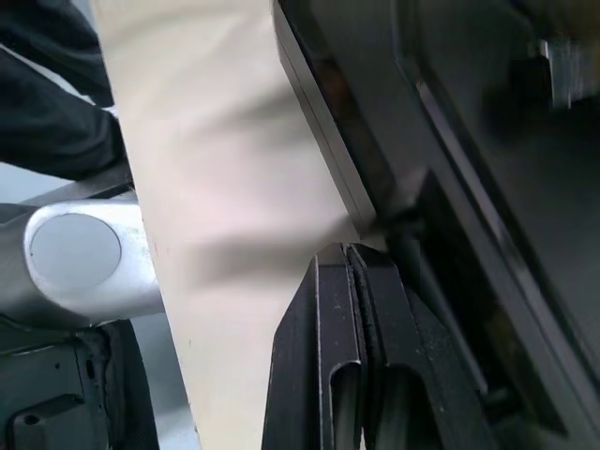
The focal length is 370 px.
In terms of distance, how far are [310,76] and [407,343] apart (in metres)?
0.08

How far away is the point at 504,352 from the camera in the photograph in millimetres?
73

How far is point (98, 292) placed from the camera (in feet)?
0.87

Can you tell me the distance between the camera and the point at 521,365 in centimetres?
7.1

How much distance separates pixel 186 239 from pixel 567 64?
117mm

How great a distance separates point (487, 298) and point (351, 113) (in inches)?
2.15

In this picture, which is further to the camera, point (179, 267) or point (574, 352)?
point (179, 267)

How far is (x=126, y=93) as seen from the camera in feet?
0.54

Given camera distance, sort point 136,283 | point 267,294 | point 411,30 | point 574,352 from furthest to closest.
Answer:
point 136,283, point 267,294, point 411,30, point 574,352

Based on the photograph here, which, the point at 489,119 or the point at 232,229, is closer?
the point at 489,119

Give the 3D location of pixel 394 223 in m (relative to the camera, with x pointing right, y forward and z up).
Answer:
(0.023, 0.086, 0.000)

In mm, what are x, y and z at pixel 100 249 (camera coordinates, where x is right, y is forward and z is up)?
(-144, 272, -19)

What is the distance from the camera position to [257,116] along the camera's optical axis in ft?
0.48

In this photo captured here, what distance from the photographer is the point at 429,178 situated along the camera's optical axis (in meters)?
0.08

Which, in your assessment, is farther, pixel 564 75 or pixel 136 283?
pixel 136 283

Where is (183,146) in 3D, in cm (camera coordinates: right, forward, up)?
(-4.5, 14.7, 3.1)

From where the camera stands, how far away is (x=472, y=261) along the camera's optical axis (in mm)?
76

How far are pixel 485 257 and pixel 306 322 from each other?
0.04 m

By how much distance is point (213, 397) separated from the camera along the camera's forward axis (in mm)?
115

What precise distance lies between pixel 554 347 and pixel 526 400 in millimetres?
12

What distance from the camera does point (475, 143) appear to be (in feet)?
0.27

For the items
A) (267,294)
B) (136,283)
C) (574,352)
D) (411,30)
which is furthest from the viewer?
(136,283)
